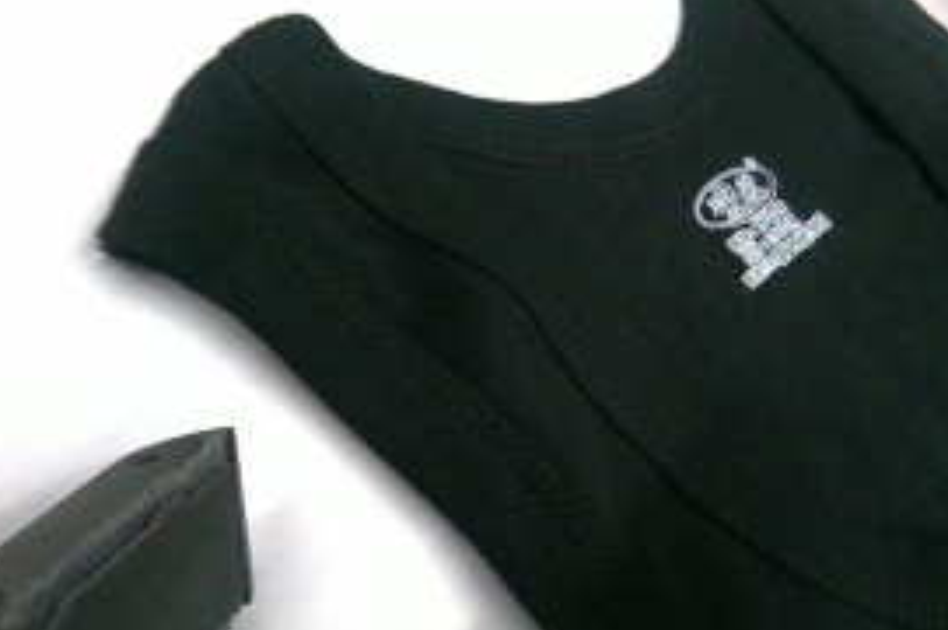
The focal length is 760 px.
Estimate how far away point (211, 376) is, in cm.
11.3
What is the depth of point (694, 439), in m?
0.13
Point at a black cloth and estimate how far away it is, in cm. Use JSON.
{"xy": [704, 449], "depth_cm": 13.1}
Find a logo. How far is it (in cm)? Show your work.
Location: (736, 204)
Opposite edges: (727, 172), (792, 258)
Apparent size = √((792 − 727)² + (258 − 172)²) = 108 px
Actual size ≈ 2.3 cm
Depth = focal length × actual size ÷ apparent size = 760 × 2.3 ÷ 108 = 16.2 cm
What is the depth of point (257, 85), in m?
0.13
